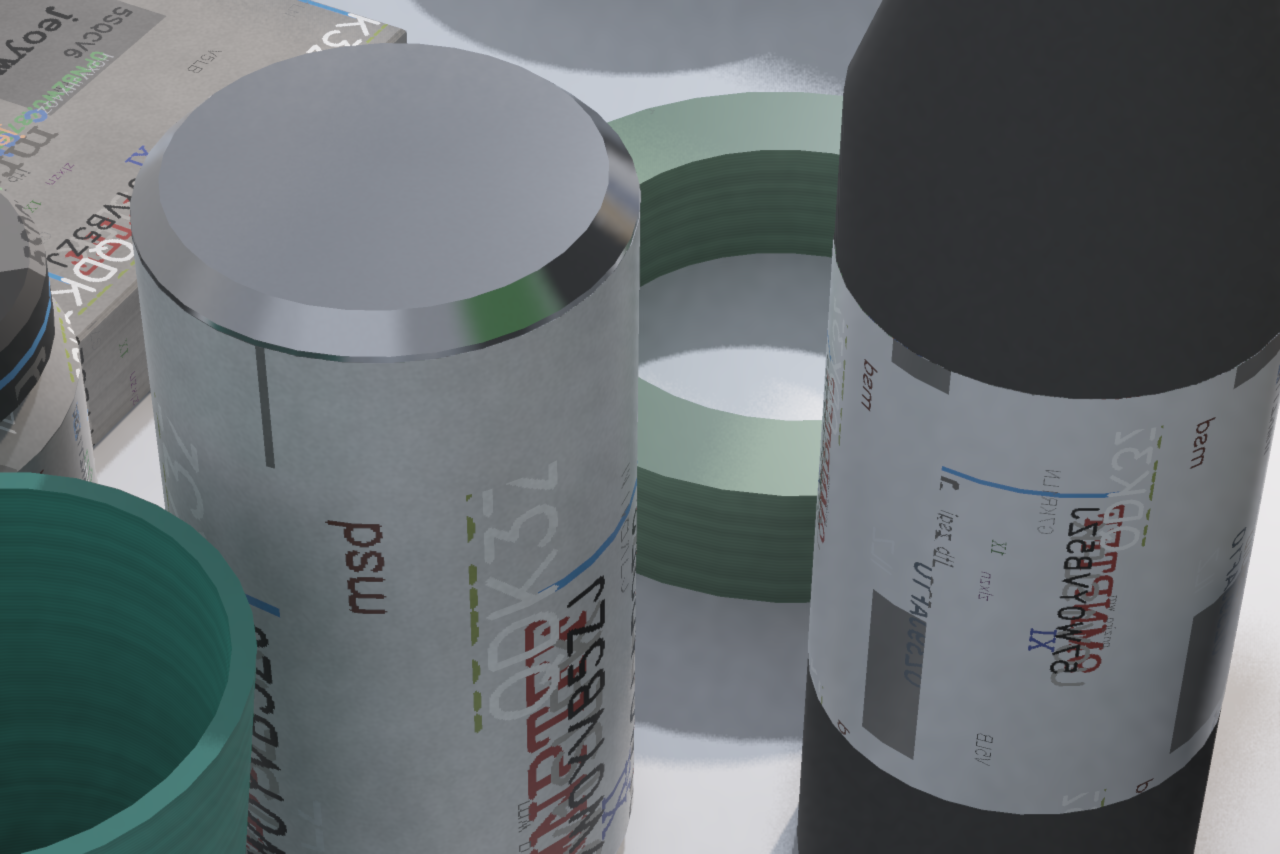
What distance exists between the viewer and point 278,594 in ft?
1.349

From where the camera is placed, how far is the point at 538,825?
0.445m

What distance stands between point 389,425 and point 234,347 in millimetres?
21

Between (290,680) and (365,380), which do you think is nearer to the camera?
(365,380)

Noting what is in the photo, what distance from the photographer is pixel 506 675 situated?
42.2cm

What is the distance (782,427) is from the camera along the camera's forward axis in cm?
51.5

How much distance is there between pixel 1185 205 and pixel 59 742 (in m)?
0.167

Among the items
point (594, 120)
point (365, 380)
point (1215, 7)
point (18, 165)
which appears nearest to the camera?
point (1215, 7)

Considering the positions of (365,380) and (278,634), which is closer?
(365,380)

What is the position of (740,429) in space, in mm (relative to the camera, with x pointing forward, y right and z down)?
(514, 17, 0)

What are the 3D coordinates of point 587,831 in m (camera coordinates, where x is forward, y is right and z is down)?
(0.456, -0.008, 0.059)

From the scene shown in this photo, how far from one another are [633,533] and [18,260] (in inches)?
3.67

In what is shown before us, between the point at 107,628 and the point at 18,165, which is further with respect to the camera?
the point at 18,165

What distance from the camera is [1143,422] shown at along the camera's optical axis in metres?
0.384

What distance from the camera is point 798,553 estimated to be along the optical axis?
51.0 cm

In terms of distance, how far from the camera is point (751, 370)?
56.3 centimetres

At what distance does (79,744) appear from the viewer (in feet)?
1.380

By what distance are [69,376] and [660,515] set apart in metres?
0.111

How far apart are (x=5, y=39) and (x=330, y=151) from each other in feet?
0.691

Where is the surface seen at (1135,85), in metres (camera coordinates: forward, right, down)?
(0.358, 0.057, -0.039)

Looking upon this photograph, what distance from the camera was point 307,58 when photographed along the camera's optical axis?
0.422 metres

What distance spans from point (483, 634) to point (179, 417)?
0.050 m

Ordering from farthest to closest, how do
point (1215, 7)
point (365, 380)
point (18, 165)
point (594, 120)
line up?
1. point (18, 165)
2. point (594, 120)
3. point (365, 380)
4. point (1215, 7)
